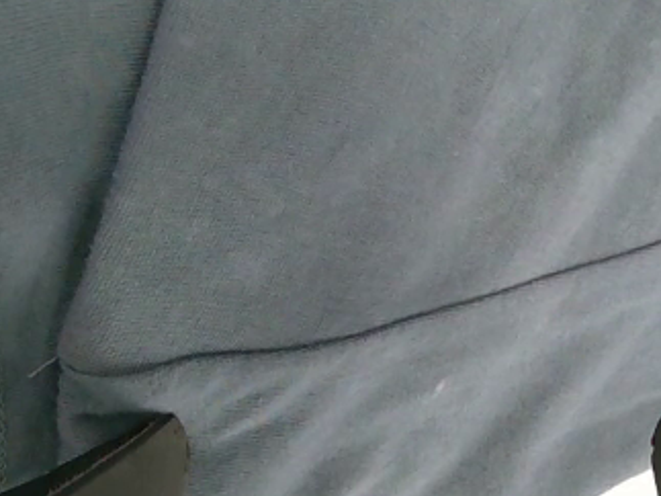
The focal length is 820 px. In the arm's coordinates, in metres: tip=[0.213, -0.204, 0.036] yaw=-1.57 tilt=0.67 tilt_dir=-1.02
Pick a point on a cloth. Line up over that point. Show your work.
Cloth: pixel (420, 164)
Spot straight below the gripper: (344, 393)
Gap right in the image ≈ 0.019 m
Gap up in the image ≈ 0.043 m
Image right, in the arm's axes = (cos(yaw), sin(yaw)) = (cos(-1.57), sin(-1.57)) = (0.001, -1.000)
Image up, in the arm's axes = (-sin(yaw), cos(yaw)) = (1.000, 0.001)
Move = gap right × image right + gap up × image up = 0.019 × (0.001, -1.000) + 0.043 × (1.000, 0.001) = (0.043, -0.019) m
Goal = tip + move = (0.213, -0.204) + (0.043, -0.019) = (0.256, -0.223) m
Distance to move = √(0.043² + (-0.019)²) = 0.047 m
Already lined up (within 0.02 m)? 0.047 ≥ 0.02, so no
